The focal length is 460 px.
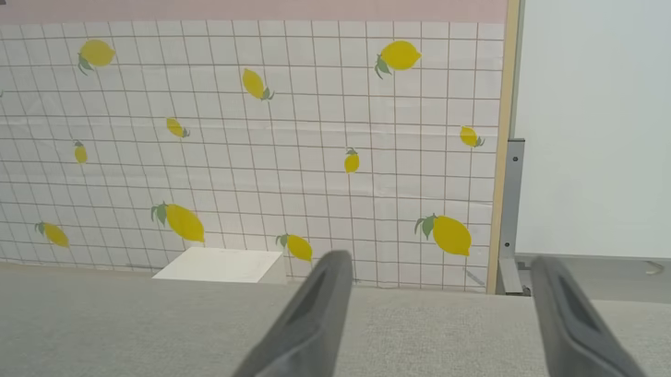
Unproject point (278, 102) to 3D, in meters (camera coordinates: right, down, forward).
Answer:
(-0.105, -0.165, 0.936)

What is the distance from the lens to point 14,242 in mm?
1252

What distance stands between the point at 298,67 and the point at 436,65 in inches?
10.21

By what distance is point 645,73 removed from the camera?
2.814 ft

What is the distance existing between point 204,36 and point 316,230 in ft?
1.416

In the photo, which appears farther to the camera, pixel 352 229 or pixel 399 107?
pixel 352 229

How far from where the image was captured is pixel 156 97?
3.284 feet

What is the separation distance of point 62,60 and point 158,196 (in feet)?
1.047

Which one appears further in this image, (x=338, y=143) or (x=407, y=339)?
(x=338, y=143)

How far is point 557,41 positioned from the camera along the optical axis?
2.926 ft

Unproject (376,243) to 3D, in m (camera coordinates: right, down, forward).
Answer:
(0.089, 0.119, 0.976)

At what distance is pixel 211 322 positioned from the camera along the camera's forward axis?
427mm

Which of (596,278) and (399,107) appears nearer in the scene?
(399,107)

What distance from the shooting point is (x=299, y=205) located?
3.272 feet

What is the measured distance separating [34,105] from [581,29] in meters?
1.150

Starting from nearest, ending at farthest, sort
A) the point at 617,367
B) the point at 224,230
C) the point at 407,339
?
the point at 617,367 < the point at 407,339 < the point at 224,230

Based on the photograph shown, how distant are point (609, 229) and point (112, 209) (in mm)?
1153

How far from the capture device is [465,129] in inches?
33.28

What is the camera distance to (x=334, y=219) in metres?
0.986

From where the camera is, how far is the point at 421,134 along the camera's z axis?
2.863ft

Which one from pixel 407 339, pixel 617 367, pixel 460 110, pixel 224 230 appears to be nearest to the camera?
pixel 617 367

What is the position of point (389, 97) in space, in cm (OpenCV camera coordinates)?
(10.4, -17.2, 87.0)

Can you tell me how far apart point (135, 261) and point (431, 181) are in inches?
28.98
